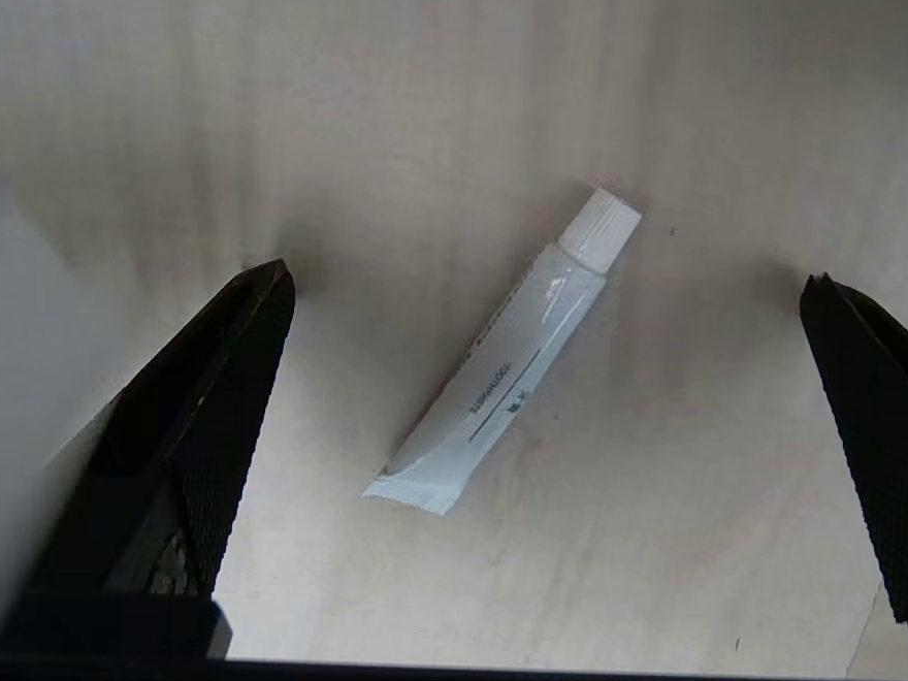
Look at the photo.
Question: The tube is how far from the camera, in inches? A rough figure will do. Answer in JSON.
Answer: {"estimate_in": 5}

Question: The tube — how long is it, in inches? A rough figure will do. Answer in JSON.
Answer: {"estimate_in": 3}

